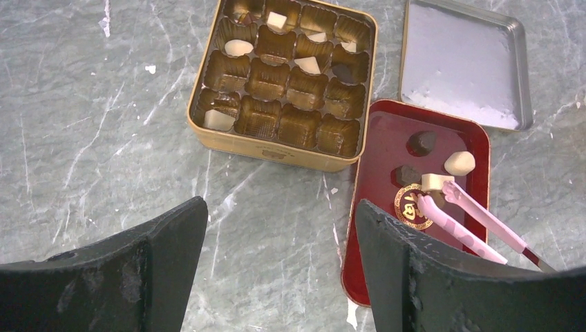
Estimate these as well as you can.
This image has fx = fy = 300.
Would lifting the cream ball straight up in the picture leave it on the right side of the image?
yes
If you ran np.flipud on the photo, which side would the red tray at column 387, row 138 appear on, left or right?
right
